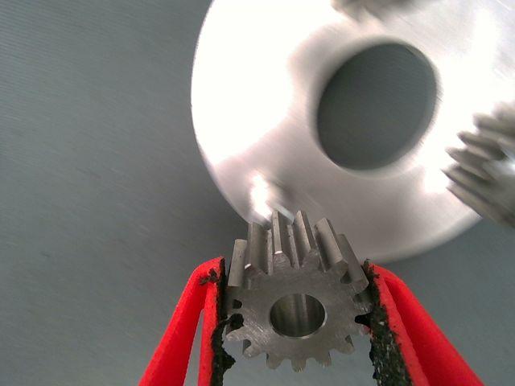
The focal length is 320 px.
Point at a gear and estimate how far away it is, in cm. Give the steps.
Pixel: (298, 281)
Opposite edges: (227, 281), (369, 301)
Size in the image = √((369 − 227)² + (301 − 281)²) = 143 px
Actual size ≈ 3.7 cm
Depth = focal length × actual size / size in the image = 320 × 3.7 / 143 = 8.3 cm
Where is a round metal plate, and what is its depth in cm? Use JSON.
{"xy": [267, 58], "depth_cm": 11.4}
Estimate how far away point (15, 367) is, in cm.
17.8
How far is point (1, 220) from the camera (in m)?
0.14
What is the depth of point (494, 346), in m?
0.19
